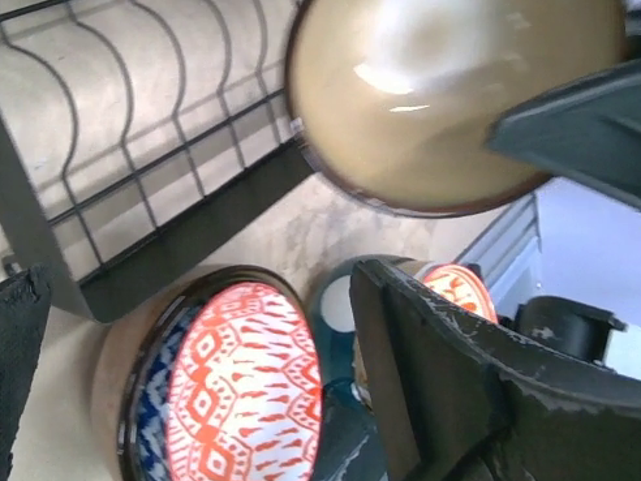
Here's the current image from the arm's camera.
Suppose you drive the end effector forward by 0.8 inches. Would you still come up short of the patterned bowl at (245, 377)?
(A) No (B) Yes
(B)
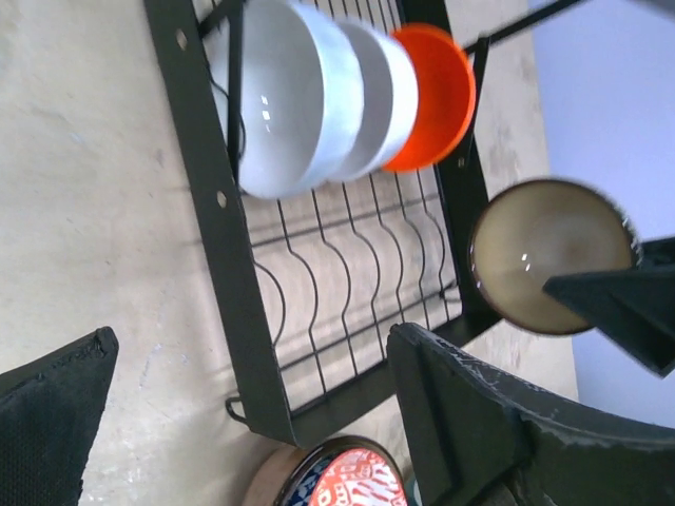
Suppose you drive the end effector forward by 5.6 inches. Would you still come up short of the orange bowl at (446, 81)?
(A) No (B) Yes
(B)
